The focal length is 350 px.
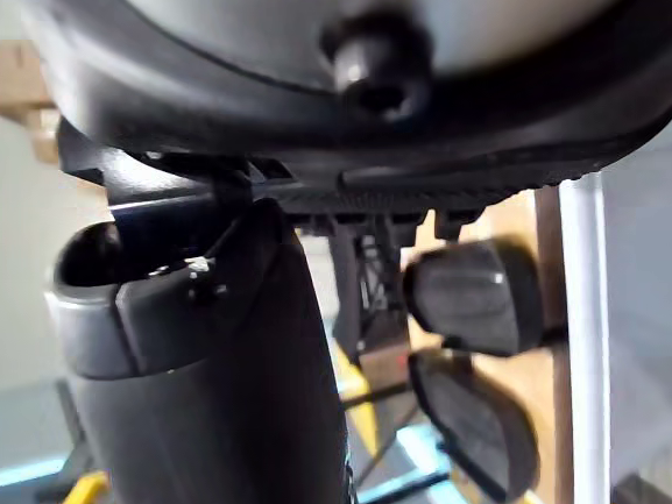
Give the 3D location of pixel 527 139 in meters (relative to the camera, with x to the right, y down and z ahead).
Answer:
(0.030, -0.018, 0.055)

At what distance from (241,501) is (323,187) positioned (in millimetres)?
59

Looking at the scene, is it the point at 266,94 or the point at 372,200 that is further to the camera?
the point at 372,200

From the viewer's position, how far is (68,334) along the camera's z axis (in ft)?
0.17

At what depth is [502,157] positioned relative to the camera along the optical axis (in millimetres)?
61

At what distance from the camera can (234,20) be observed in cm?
4.4

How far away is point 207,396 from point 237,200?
3.3 centimetres

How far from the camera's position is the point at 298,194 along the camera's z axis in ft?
0.25

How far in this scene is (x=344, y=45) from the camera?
0.04m

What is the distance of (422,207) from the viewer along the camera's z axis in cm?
8.5

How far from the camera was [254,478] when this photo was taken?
60 mm

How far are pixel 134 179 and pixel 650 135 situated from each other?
3.57 inches

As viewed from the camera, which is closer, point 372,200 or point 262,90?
point 262,90

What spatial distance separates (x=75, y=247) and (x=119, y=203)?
12mm

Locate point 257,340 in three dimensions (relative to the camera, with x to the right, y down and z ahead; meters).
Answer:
(-0.014, 0.016, 0.061)

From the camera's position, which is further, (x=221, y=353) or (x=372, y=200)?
(x=372, y=200)

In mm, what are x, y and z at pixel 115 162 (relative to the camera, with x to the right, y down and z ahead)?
(-38, -15, 62)

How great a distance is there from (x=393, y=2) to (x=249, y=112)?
2.3 cm

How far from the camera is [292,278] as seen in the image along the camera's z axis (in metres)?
0.07

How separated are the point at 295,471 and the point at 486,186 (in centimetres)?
6.9

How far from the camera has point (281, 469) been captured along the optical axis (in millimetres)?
64
